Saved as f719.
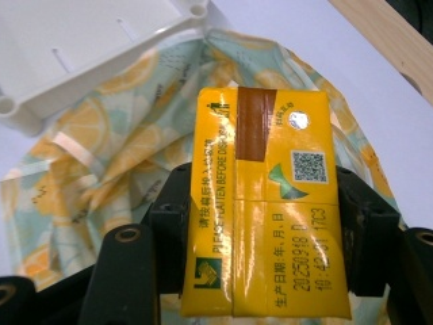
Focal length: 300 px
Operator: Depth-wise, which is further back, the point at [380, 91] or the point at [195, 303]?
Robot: the point at [380, 91]
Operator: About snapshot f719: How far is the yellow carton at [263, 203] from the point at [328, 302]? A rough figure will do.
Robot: approximately 0.03 meters
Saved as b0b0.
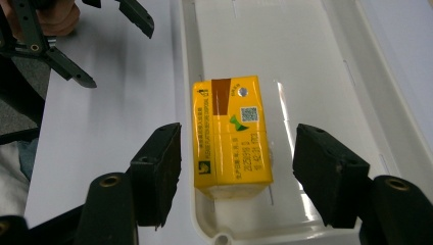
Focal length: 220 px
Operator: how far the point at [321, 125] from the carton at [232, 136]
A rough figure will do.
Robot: approximately 0.15 meters
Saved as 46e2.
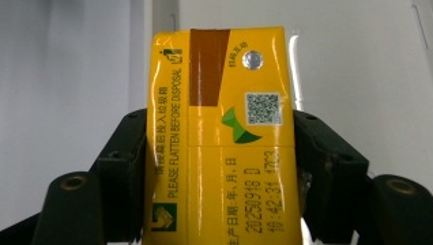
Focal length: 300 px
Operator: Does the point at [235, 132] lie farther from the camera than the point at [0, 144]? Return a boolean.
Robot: false
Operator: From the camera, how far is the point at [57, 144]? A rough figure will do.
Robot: approximately 0.18 meters
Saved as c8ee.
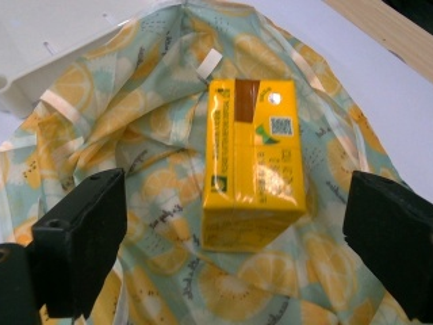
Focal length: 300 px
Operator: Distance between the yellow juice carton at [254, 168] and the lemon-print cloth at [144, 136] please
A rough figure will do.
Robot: approximately 0.13 meters
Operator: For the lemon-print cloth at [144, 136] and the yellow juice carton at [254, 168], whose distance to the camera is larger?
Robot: the lemon-print cloth
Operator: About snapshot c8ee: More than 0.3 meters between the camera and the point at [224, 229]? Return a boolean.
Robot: false
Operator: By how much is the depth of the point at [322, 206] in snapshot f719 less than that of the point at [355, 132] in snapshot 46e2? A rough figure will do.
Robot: 0.12 meters
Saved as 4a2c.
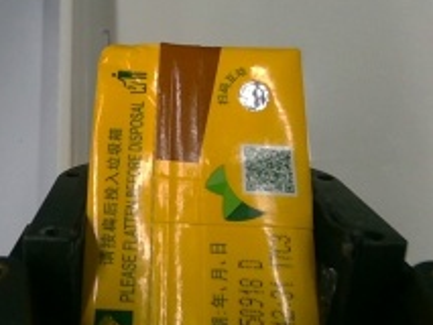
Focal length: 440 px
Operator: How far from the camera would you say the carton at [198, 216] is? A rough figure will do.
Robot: approximately 0.07 meters
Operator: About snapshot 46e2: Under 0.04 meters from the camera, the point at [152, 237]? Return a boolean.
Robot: false
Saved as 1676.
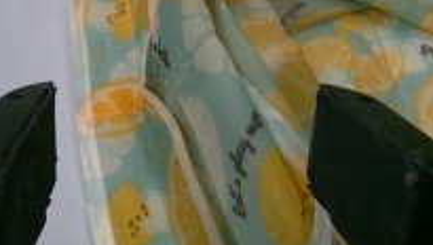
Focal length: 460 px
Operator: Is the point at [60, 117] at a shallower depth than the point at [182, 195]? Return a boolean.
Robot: false
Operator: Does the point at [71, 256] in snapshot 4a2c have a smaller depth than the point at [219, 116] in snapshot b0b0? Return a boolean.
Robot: true
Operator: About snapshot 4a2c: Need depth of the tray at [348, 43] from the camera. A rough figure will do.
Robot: approximately 0.22 meters
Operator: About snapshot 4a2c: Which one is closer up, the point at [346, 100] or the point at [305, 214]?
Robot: the point at [305, 214]
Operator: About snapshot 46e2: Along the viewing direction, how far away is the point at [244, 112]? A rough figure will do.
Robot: approximately 0.07 meters
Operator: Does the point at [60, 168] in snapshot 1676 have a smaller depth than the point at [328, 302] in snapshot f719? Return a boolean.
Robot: false
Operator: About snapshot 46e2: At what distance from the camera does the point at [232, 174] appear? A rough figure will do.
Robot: approximately 0.07 meters
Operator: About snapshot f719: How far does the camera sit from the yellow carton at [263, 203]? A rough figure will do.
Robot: approximately 0.07 meters
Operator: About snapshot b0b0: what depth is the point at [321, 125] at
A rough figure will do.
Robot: approximately 0.23 meters
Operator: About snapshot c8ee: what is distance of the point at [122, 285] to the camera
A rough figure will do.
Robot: approximately 0.16 meters
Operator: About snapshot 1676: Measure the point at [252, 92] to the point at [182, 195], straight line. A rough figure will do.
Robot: approximately 0.05 meters
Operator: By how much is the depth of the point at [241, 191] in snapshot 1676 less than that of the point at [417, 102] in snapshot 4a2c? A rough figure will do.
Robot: 0.08 meters
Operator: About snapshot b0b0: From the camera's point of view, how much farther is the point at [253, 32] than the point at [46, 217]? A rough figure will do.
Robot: approximately 0.08 meters
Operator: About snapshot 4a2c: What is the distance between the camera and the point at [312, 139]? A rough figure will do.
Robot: approximately 0.20 meters
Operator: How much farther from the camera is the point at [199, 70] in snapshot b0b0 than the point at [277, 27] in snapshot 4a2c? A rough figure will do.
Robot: 0.04 meters
